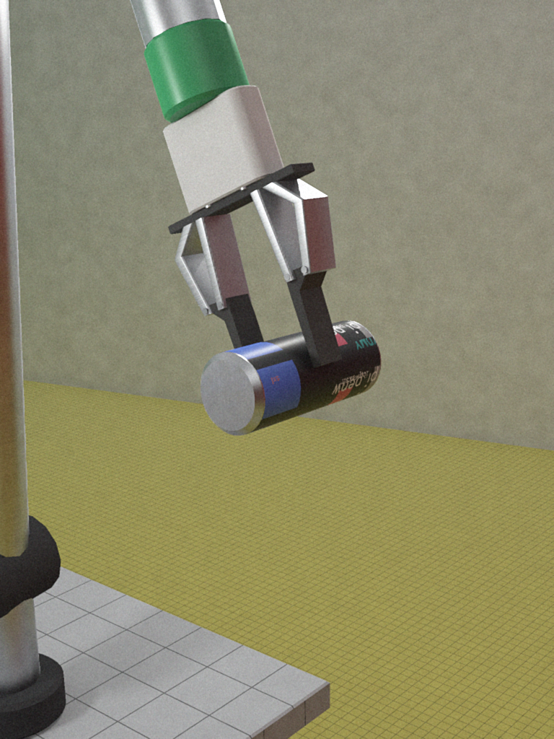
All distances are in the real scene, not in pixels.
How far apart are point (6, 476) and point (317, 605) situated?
216.3 cm

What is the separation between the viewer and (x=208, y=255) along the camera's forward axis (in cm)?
74.1

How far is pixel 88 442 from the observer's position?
13.914ft

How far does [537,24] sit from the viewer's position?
12.080 feet

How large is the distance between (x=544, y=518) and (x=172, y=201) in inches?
78.20

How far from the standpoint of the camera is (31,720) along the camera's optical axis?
93.9 centimetres

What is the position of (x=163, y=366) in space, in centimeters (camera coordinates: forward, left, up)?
(471.4, 48.5, 1.4)

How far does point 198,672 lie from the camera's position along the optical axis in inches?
40.81

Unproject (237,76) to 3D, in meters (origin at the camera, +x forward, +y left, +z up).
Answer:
(0.717, 0.026, 0.191)

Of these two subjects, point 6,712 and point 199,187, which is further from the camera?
point 6,712

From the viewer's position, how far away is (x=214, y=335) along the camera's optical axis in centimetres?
456.1

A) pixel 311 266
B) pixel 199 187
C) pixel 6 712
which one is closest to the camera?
pixel 311 266

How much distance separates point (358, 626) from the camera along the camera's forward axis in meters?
2.851

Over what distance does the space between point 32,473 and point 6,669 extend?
3.078m

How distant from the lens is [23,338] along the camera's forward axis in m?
5.014

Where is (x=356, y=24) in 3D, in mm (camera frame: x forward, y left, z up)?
(3953, -285, 1236)

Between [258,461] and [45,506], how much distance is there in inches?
31.24

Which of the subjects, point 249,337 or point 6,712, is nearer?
point 249,337

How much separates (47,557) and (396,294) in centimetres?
330.8

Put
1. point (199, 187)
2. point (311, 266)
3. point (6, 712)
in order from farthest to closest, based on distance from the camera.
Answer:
point (6, 712)
point (199, 187)
point (311, 266)

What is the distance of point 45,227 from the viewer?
4797mm

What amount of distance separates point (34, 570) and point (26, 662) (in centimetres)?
8.6

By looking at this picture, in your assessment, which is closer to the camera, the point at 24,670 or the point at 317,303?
the point at 317,303
